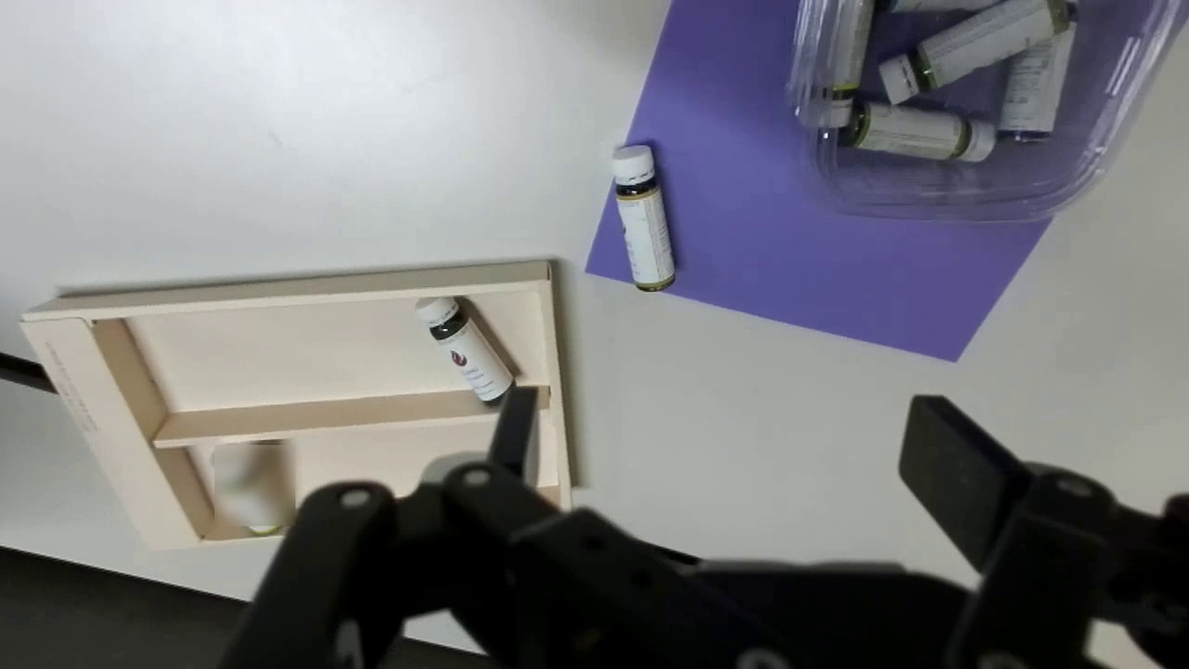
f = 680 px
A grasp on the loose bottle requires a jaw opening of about 2.4 cm.
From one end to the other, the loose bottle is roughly 8.1 cm.
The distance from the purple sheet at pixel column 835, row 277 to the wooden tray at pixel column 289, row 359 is 33.7 cm.
